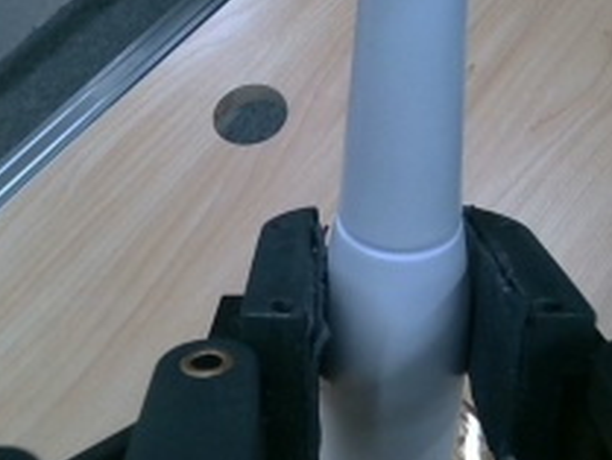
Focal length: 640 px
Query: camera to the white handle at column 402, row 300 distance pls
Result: The photo places the white handle at column 402, row 300 at a depth of 3.5 in.
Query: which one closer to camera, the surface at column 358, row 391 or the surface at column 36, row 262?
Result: Between the surface at column 358, row 391 and the surface at column 36, row 262, the one more in the foreground is the surface at column 358, row 391.
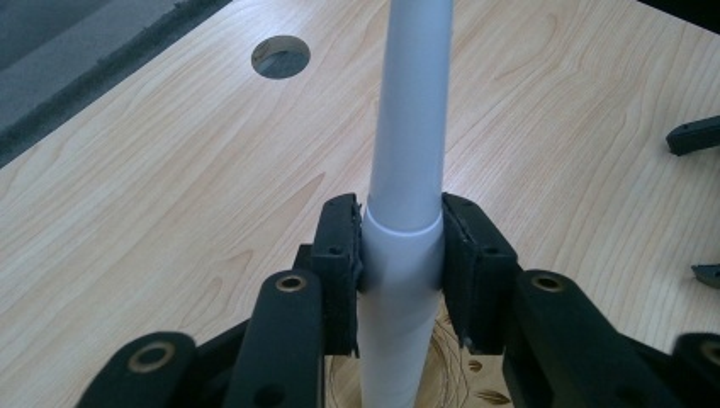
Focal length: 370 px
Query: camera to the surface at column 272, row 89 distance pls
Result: The photo places the surface at column 272, row 89 at a depth of 11.5 in.
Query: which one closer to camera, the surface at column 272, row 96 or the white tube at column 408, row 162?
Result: Between the surface at column 272, row 96 and the white tube at column 408, row 162, the one more in the foreground is the white tube at column 408, row 162.
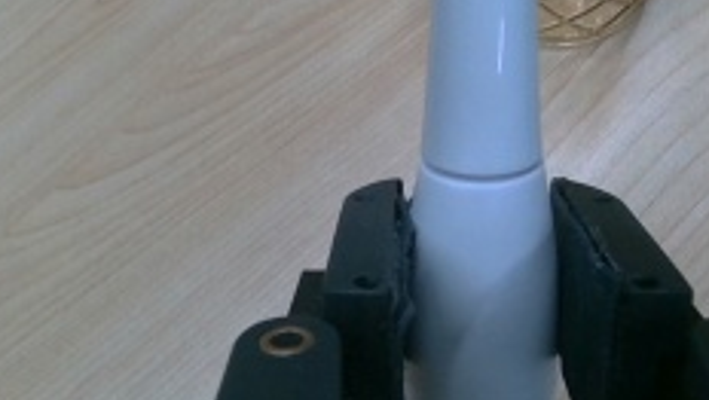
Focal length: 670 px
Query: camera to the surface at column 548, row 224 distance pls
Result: The photo places the surface at column 548, row 224 at a depth of 3.6 in.
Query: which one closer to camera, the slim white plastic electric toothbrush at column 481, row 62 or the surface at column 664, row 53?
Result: Between the slim white plastic electric toothbrush at column 481, row 62 and the surface at column 664, row 53, the one more in the foreground is the slim white plastic electric toothbrush at column 481, row 62.
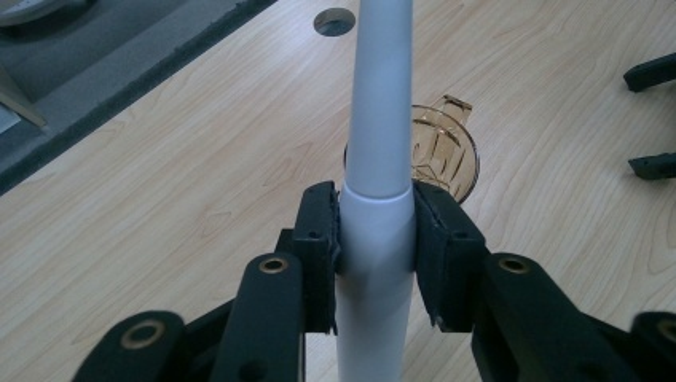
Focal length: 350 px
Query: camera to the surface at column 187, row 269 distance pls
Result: The photo places the surface at column 187, row 269 at a depth of 11.4 in.
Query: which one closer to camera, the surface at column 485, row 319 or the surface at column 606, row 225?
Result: Between the surface at column 485, row 319 and the surface at column 606, row 225, the one more in the foreground is the surface at column 485, row 319.
